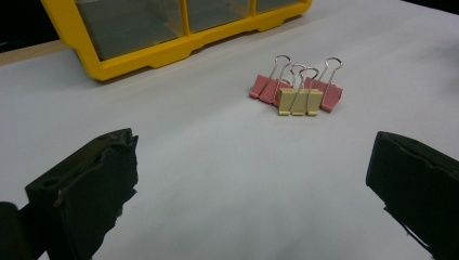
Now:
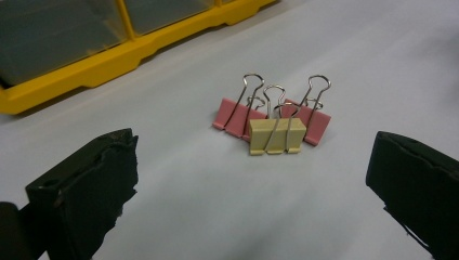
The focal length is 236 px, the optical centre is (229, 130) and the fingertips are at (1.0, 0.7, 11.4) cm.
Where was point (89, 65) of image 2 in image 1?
[154, 50]
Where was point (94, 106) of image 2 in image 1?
[157, 80]
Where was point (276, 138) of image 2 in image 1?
[299, 100]
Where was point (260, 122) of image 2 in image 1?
[287, 88]
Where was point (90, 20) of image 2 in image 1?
[154, 22]
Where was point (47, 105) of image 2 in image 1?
[123, 77]
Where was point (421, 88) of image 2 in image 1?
[422, 81]
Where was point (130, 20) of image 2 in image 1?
[188, 20]
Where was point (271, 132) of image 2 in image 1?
[296, 94]
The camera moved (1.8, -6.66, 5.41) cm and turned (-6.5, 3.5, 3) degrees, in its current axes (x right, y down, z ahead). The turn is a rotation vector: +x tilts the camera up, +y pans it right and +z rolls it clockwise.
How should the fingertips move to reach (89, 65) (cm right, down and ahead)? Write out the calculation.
Same point in image 1: (154, 50)
Lens distortion: small
Corrected for the turn = (154, 50) rotated by (6.5, -3.5, -3) degrees = (129, 21)
Disparity in y = 21 - 65 = -44 px
Pixels from centre = 21 - 130 = -109 px
Depth = (focal length * move down - pixels from centre * move ahead) / disparity = (236 * (-6.66) - (-109) * 5.41) / (-44) = (-1571.76 - (-589.69)) / (-44) = -982.07 / (-44) = 22.3 cm
Right of the camera: about -13.4 cm
Down from the camera: about -6.2 cm
Offset = (right, down, depth) - fingertips = (-13.4, -6.2, 22.3) - (1.0, 0.7, 11.4) = (-14.4, -6.9, 10.9) cm
If I closed now, would that point be between the fingertips? no
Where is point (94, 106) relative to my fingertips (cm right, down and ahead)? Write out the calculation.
Same point in image 1: (157, 80)
Lens distortion: small
Corrected for the turn = (157, 80) rotated by (6.5, -3.5, -3) degrees = (135, 54)
Disparity in y = 54 - 106 = -52 px
Pixels from centre = 54 - 130 = -76 px
Depth = (focal length * move down - pixels from centre * move ahead) / disparity = (236 * (-6.66) - (-76) * 5.41) / (-52) = (-1571.76 - (-411.16)) / (-52) = -1160.6 / (-52) = 22.3 cm
Right of the camera = (x - centre x) * depth / focal length = (94 - 229) * 22.3 / 236 = -12.8 cm
Down from the camera = (y - centre y) * depth / focal length = (106 - 130) * 22.3 / 236 = -2.3 cm
Offset = (right, down, depth) - fingertips = (-12.8, -2.3, 22.3) - (1.0, 0.7, 11.4) = (-13.8, -3.0, 10.9) cm
If I closed now, would that point be between the fingertips? no
